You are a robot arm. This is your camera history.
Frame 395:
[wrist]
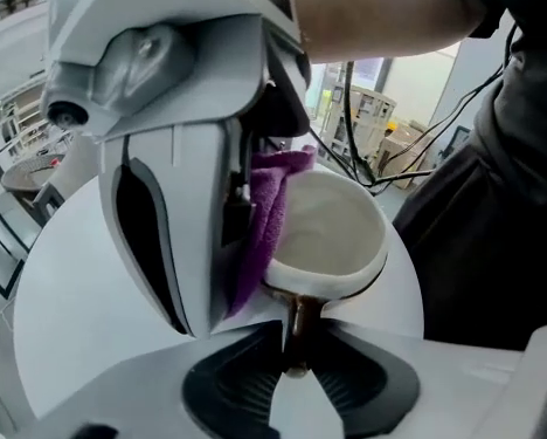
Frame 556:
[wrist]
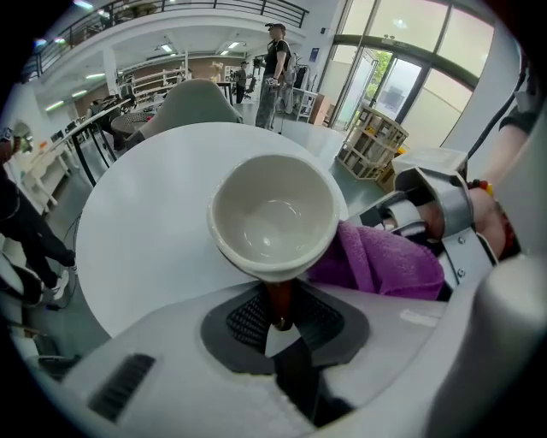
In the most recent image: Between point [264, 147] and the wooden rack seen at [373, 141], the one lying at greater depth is the wooden rack seen at [373, 141].
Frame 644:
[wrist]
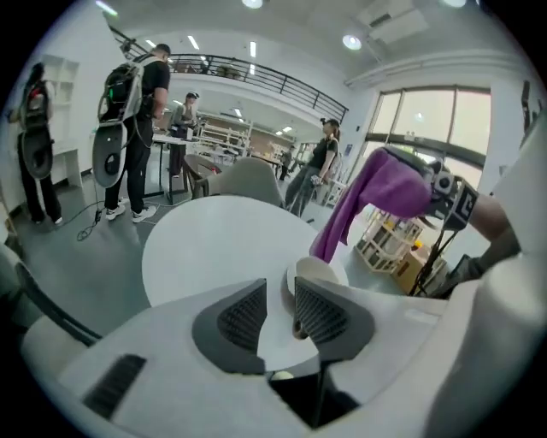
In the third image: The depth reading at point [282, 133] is four hundred thirty-three centimetres.
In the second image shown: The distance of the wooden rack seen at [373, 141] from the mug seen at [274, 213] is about two hundred seven centimetres.
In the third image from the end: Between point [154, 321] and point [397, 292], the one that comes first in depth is point [154, 321].
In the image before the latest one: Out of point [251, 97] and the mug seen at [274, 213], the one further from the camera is point [251, 97].
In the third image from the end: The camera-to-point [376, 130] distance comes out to one hundred sixty-nine centimetres.
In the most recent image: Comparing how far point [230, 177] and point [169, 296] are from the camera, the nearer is point [169, 296].
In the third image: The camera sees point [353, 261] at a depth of one hundred seventy-two centimetres.
